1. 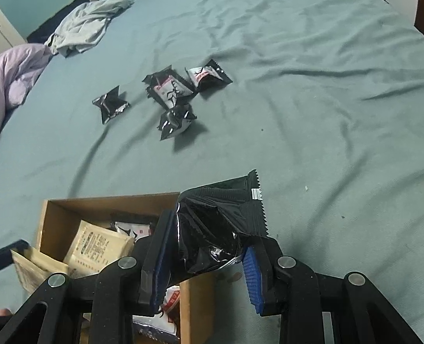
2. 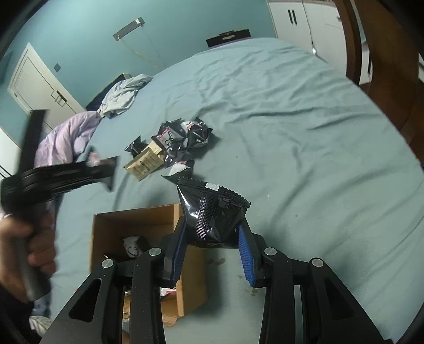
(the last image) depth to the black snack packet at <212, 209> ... 11 cm
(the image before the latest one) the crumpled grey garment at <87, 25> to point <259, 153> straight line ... 70 cm
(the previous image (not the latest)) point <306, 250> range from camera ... 21 cm
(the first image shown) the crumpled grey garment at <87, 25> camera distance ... 58 cm
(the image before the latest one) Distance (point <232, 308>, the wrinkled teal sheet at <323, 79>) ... 30 cm
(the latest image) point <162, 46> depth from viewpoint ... 116 cm
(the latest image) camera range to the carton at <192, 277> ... 16 cm
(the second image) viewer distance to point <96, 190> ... 38 cm
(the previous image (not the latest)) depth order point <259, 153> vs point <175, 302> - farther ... Point <259, 153>
